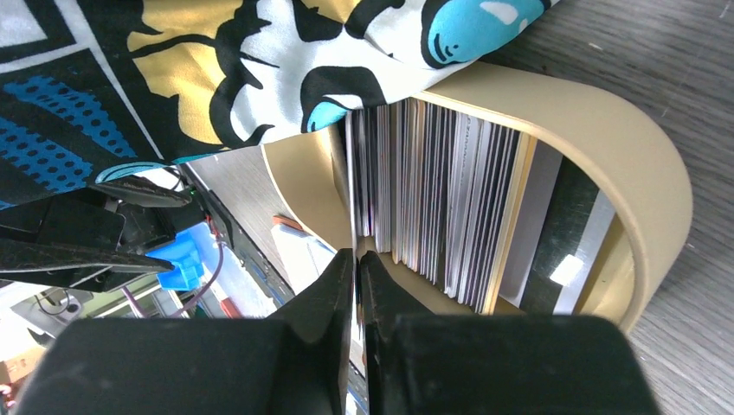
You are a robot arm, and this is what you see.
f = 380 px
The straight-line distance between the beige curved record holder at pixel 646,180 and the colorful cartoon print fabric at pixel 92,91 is 5 in.
